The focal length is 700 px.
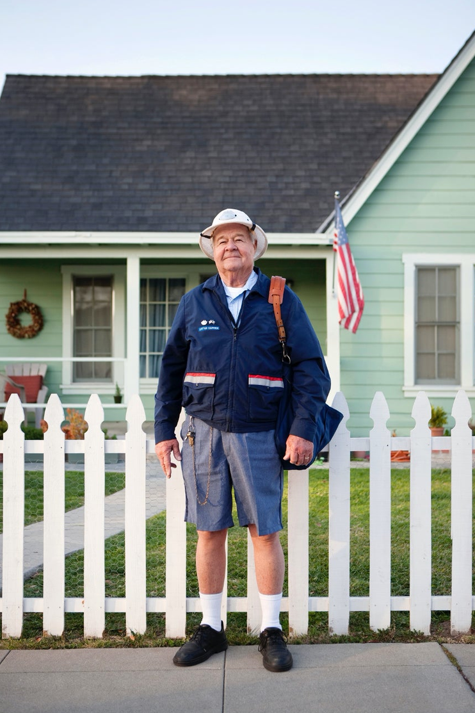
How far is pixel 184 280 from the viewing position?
12019 millimetres

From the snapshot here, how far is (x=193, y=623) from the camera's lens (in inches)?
142

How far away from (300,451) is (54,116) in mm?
11324

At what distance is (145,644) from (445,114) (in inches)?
322

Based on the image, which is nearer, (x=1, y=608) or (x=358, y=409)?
(x=1, y=608)

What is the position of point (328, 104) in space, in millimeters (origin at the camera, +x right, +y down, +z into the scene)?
(1685, -4681, 12986)

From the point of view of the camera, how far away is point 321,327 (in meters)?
11.6

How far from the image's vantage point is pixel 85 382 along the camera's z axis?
1175cm

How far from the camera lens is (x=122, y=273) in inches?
466

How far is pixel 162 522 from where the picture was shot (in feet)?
18.5

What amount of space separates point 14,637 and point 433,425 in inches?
265

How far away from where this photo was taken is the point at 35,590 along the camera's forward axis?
413 cm

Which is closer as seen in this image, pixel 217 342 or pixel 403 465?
pixel 217 342

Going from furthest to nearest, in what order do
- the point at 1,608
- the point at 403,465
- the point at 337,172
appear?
the point at 337,172 → the point at 403,465 → the point at 1,608

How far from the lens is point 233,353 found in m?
3.09

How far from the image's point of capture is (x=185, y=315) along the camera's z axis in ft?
10.8

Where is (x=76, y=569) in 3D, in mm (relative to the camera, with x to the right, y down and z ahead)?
(-1050, 1390, 4551)

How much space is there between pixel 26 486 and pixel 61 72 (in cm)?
991

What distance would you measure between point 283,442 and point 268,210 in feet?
26.0

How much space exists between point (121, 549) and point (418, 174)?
22.3 ft

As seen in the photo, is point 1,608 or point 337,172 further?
point 337,172

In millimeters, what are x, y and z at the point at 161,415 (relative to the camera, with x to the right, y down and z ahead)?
(-367, 282, 3346)

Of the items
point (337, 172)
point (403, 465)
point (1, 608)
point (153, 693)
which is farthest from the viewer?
point (337, 172)
